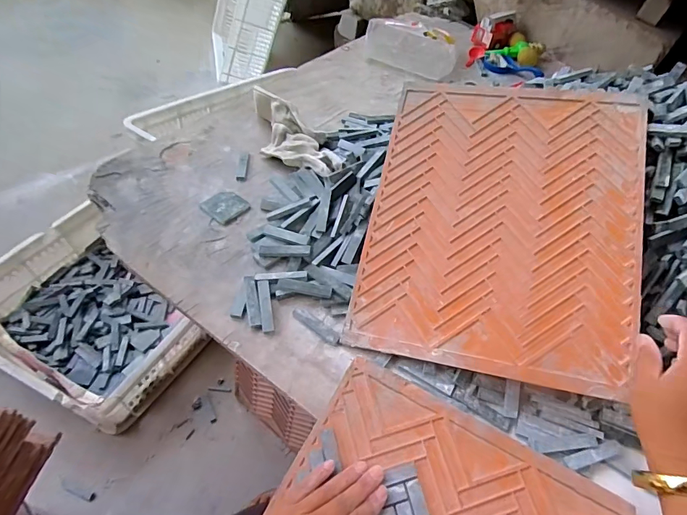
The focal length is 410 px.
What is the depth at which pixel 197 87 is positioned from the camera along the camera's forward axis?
1250mm

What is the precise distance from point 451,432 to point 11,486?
0.434 m

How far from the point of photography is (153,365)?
2.504 ft

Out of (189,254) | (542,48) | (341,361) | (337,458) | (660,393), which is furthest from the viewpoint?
(542,48)

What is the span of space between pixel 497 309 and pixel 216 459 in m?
0.634

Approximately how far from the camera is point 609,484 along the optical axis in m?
0.374

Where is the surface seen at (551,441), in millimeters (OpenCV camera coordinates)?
(208, 183, 396)

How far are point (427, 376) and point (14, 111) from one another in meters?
1.235

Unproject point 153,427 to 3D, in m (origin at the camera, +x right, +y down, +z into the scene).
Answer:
(-0.347, 0.314, 0.796)

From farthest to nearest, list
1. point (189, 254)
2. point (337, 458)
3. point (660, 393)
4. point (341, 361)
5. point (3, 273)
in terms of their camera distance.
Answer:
point (3, 273) → point (189, 254) → point (341, 361) → point (337, 458) → point (660, 393)

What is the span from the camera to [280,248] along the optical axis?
0.515m

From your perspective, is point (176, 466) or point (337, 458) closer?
point (337, 458)

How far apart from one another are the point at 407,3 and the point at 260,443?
110.9cm

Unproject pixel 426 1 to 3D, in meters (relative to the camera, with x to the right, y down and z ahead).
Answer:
(0.214, -0.660, 1.052)

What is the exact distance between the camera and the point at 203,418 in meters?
0.824

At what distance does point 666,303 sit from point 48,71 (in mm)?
1523

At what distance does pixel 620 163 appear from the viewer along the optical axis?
0.437m

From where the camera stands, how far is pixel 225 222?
539 millimetres

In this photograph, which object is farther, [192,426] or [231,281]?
[192,426]

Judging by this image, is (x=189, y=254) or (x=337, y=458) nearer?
(x=337, y=458)

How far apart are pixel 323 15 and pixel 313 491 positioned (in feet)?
5.561

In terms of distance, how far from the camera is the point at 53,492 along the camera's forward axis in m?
0.683

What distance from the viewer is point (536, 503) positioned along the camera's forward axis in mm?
362
